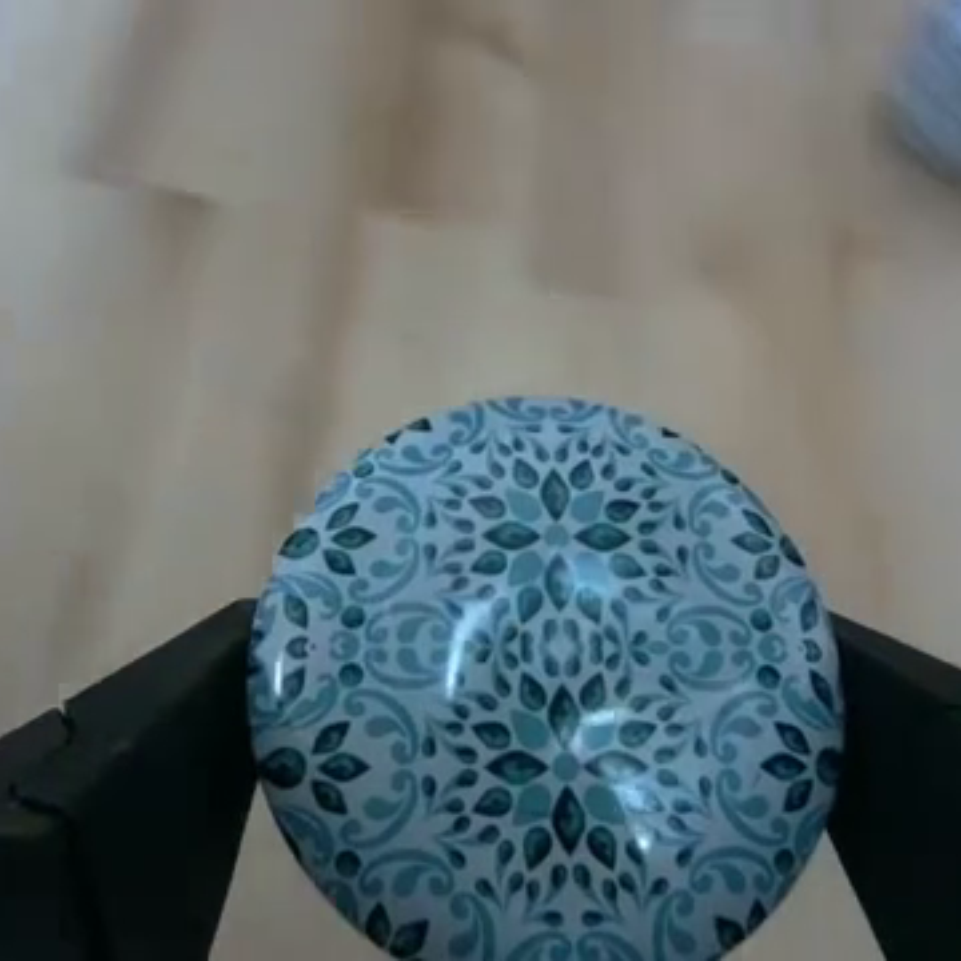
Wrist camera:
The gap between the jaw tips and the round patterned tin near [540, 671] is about 2.8cm.
